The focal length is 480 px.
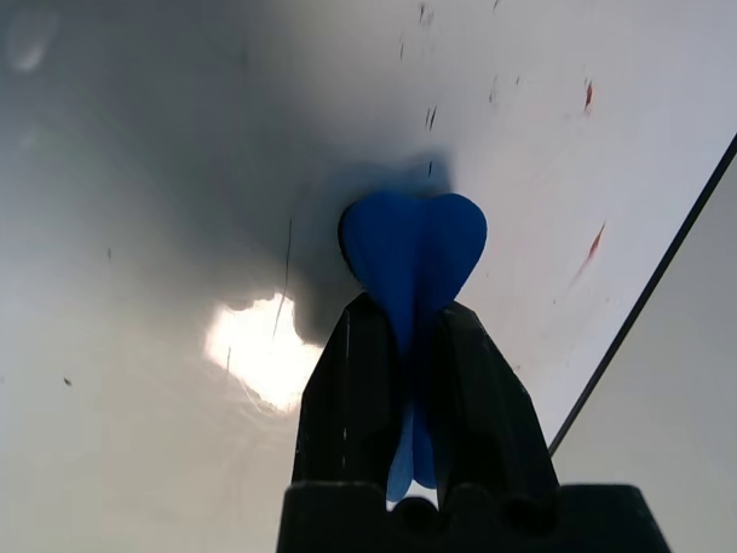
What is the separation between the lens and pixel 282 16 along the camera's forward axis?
0.094m

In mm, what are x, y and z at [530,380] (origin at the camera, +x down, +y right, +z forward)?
(38, 58, 172)

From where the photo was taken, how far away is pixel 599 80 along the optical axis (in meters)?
0.127

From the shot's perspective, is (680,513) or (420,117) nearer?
(420,117)

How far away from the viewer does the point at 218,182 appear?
0.104m

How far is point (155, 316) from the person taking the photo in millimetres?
112

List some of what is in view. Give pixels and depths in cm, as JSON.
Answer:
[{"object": "blue eraser", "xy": [416, 241], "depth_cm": 10.9}]

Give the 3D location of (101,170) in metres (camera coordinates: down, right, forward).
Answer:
(-0.022, -0.054, 0.095)

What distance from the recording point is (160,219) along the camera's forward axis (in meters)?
0.103

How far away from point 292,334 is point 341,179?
4.4cm

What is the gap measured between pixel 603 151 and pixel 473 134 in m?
0.045

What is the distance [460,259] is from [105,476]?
0.109 meters

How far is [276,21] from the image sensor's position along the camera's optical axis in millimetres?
94

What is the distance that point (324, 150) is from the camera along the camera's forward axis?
0.359 feet

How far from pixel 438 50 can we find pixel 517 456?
0.286 feet

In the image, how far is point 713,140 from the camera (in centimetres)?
15.2

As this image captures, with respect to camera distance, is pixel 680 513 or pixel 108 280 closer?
pixel 108 280
